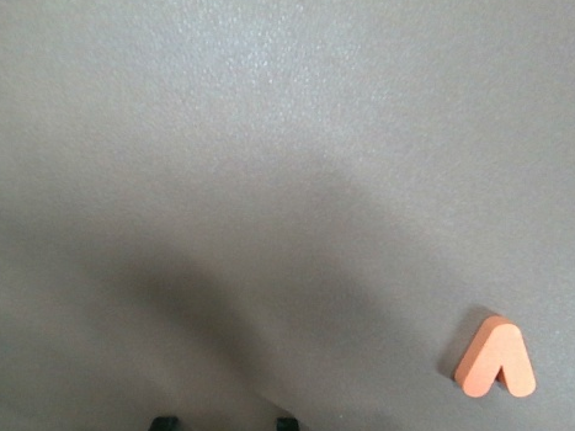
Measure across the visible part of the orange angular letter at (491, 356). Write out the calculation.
Physical size ≈ 1.9 cm
Endpoints: (462, 356), (528, 356)
Size in the image = 528 − 462 = 66 px
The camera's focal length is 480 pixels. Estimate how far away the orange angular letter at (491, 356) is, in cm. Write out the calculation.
Distance from the camera = focal length × physical size ÷ size in the image = 480 × 1.9 ÷ 66 = 13.8 cm
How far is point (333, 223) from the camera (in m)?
0.14
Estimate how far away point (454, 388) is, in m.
0.15
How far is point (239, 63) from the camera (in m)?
0.13
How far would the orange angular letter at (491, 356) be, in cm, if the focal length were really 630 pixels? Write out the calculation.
Distance from the camera = focal length × physical size ÷ size in the image = 630 × 1.9 ÷ 66 = 18.1 cm
